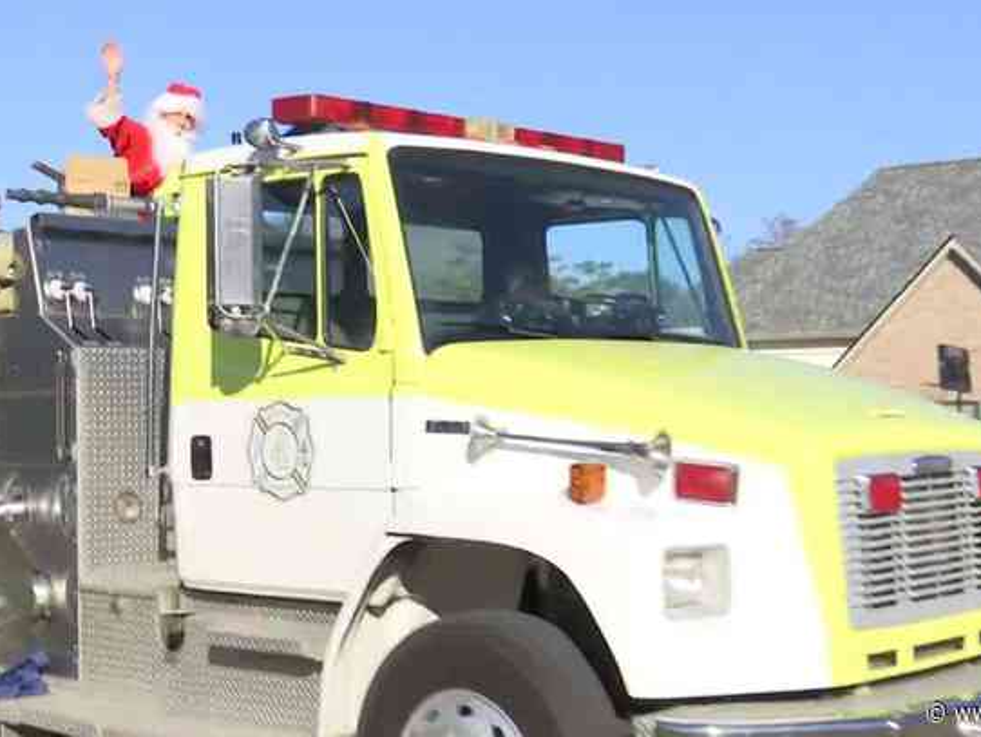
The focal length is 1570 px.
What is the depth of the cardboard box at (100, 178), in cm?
693.8
